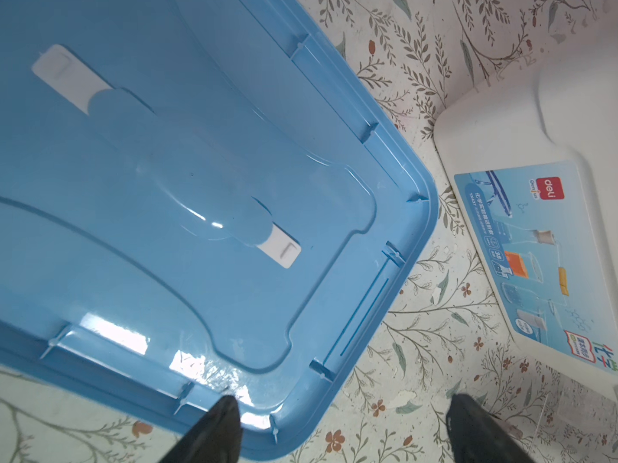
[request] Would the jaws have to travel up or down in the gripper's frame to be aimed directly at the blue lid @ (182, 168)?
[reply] up
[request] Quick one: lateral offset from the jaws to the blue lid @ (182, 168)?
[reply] 98 mm left
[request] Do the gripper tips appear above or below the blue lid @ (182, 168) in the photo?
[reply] below
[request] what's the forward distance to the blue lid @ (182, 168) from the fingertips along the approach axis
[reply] roughly 118 mm
